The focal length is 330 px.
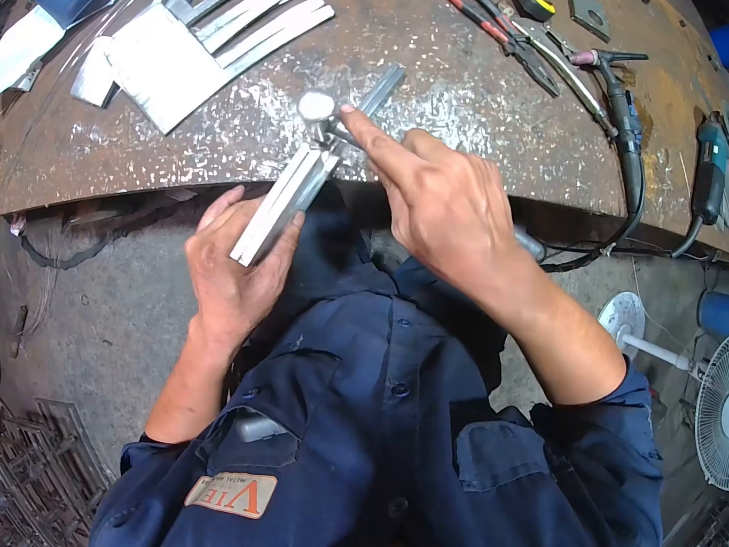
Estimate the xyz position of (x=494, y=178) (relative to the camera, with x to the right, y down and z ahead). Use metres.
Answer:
(0.095, -0.069, 0.218)

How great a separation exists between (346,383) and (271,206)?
0.548 ft

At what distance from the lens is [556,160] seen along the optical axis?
325 millimetres

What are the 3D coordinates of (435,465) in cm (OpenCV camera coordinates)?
(4.9, 12.3, 18.4)

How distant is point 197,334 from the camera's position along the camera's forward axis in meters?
0.267

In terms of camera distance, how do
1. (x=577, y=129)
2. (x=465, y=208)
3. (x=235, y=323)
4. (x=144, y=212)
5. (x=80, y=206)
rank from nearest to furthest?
(x=465, y=208), (x=235, y=323), (x=577, y=129), (x=80, y=206), (x=144, y=212)

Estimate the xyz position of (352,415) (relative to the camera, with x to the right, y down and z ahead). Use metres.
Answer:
(-0.008, 0.114, 0.247)

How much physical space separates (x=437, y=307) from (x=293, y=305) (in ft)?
0.739

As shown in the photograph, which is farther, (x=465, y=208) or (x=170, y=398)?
(x=170, y=398)

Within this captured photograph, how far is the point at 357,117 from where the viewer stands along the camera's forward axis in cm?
21.8

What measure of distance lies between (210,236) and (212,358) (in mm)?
113

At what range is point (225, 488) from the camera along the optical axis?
7.60 inches

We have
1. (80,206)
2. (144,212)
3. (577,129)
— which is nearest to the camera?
(577,129)

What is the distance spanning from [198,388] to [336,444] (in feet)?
0.502

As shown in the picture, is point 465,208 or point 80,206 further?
point 80,206

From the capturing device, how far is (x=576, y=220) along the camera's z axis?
1.014 meters

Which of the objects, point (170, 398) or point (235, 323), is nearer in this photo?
point (235, 323)

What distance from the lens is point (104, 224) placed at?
3.032ft

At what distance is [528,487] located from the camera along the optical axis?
6.77 inches

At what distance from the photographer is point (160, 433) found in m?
0.284

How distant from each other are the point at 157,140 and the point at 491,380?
0.623 m

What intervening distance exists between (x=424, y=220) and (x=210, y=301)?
176 millimetres

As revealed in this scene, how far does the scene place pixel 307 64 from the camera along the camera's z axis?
11.91 inches
